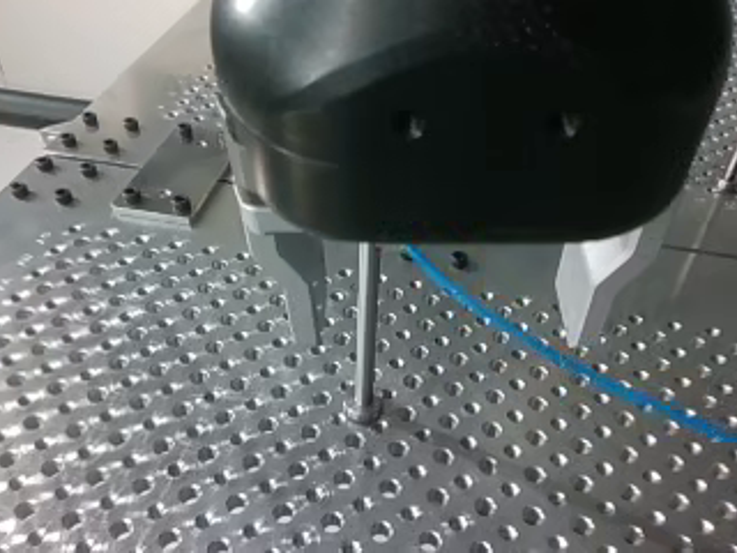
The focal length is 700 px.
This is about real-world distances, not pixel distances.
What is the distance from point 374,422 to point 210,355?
3.51 inches

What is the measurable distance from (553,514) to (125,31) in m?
1.76

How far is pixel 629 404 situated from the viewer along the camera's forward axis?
33.0 centimetres

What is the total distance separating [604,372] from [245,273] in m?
0.20

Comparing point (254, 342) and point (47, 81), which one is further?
point (47, 81)

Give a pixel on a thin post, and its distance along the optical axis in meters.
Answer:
(365,335), 0.288 meters

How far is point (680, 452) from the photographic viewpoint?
310 mm

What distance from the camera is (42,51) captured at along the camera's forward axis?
1844 millimetres

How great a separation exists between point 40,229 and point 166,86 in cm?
18.3

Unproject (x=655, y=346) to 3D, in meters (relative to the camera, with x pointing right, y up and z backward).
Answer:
(0.149, -0.036, -0.358)

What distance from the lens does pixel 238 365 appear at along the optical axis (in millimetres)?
342

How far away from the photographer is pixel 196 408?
0.32 metres

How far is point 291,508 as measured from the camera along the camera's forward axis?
288mm

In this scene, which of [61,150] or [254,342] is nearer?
[254,342]

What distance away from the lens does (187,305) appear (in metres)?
0.37

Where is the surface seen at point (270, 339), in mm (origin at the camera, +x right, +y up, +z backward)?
(-49, -32, -355)

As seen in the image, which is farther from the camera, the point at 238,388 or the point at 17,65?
the point at 17,65

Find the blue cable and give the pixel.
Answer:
(590, 376)

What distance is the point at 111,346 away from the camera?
0.35 m
